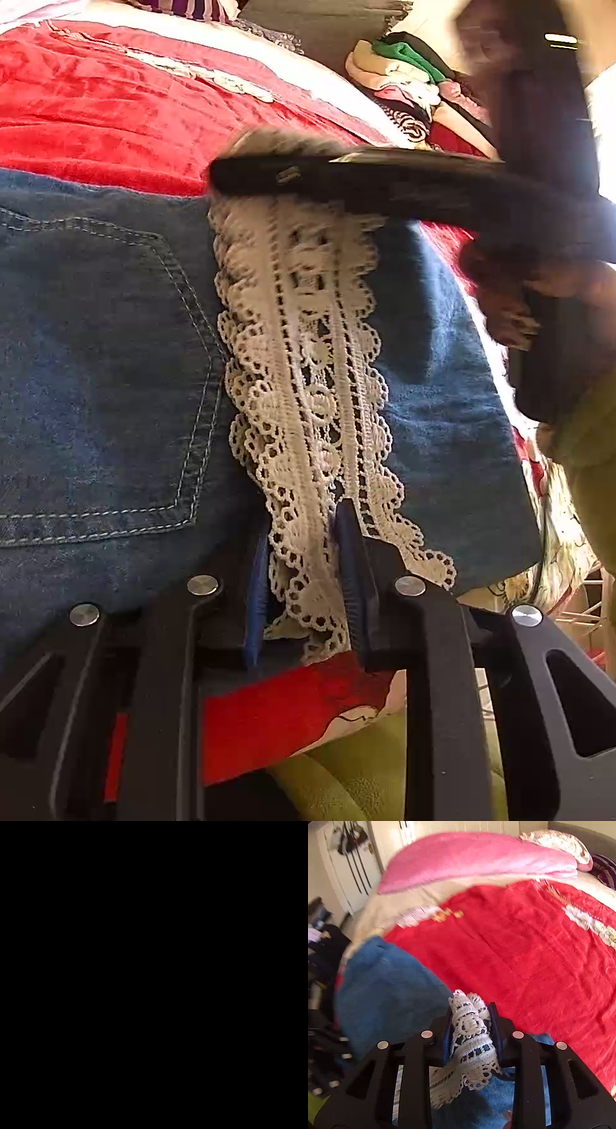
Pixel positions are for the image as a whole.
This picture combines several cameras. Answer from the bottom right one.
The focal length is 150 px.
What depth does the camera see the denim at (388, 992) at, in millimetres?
152 millimetres
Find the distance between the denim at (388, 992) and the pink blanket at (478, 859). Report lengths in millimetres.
570 millimetres
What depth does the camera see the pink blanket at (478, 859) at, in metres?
0.440 metres
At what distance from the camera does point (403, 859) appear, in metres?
0.483 metres
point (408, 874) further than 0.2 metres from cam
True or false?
true
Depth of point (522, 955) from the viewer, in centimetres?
18.1 centimetres
